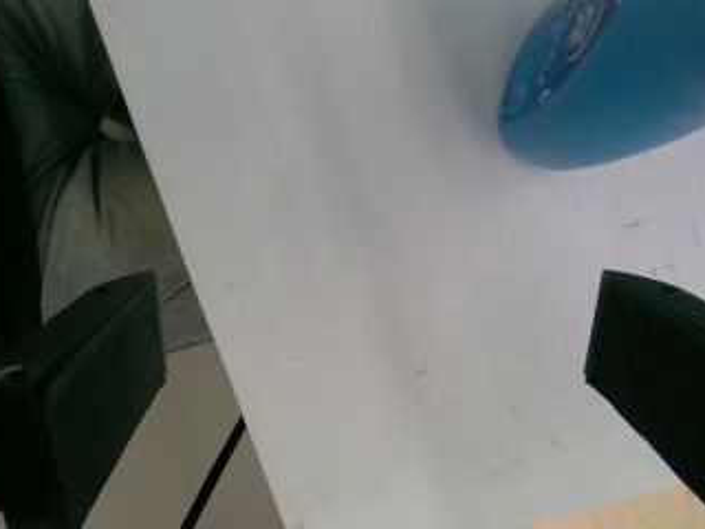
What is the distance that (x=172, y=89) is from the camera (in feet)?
0.775

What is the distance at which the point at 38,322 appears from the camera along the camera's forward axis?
0.325 m

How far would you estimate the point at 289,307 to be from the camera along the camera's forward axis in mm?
249

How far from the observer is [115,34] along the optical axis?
233 millimetres

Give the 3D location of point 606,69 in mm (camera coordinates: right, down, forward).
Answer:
(76, -58, 146)

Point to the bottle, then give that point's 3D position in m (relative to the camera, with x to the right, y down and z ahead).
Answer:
(622,76), at (0.078, -0.055, 0.142)

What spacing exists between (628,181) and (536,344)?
9.3 centimetres

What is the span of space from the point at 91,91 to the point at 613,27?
16.24 inches

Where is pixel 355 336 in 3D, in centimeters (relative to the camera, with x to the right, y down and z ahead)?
(0.1, 3.7, 25.1)

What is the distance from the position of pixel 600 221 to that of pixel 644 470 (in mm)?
134

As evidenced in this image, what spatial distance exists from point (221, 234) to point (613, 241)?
0.198m

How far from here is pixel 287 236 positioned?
245 millimetres

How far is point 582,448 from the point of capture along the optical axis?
257 mm

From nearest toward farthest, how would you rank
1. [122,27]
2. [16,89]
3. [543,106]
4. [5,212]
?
[543,106]
[122,27]
[5,212]
[16,89]

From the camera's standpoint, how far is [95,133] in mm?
401

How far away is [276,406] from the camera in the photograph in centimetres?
25.5

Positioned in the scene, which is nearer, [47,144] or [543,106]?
[543,106]

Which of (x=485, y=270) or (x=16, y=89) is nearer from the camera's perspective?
(x=485, y=270)
